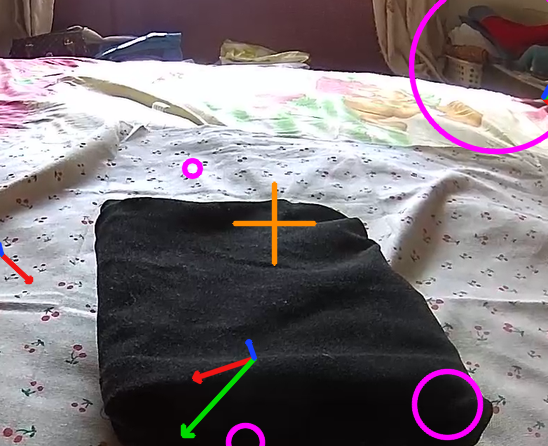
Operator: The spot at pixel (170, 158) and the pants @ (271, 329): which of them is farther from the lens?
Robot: The spot at pixel (170, 158).
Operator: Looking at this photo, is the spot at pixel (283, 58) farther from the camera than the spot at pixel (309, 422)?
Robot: Yep.
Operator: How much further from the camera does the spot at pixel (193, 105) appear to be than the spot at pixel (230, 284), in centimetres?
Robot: Roughly 53.6 centimetres.
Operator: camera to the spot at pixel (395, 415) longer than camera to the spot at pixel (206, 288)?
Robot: Nope.
